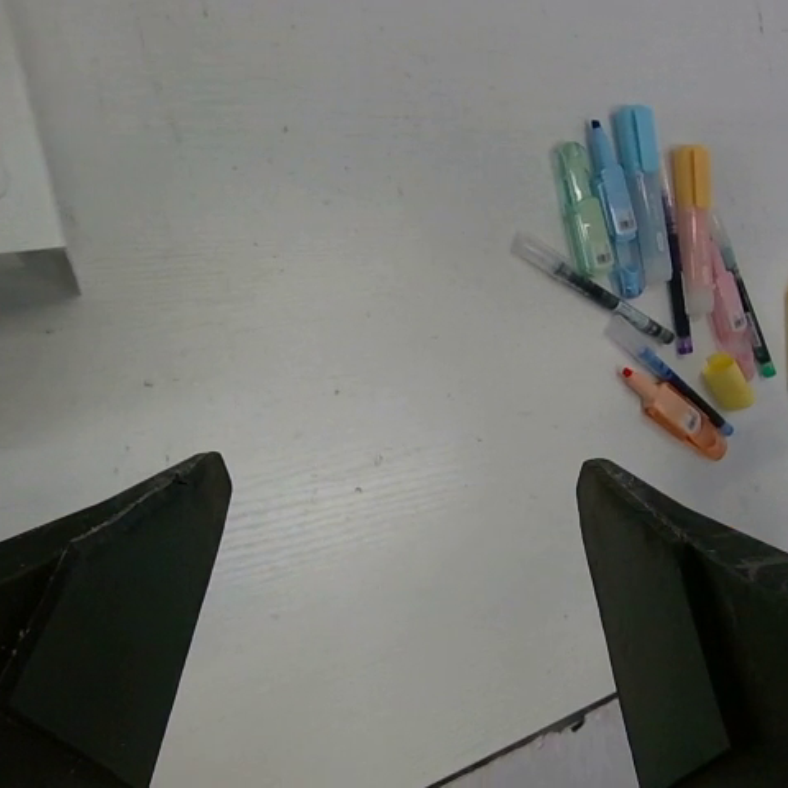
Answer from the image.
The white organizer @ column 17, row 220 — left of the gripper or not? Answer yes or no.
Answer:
Yes
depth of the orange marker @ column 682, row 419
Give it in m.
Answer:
Around 0.452 m
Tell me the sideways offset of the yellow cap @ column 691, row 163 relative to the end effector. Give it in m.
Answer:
Right by 0.191 m
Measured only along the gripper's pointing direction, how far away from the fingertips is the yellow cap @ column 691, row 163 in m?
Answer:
Around 0.331 m
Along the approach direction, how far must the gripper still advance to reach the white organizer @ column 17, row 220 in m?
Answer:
Around 0.061 m
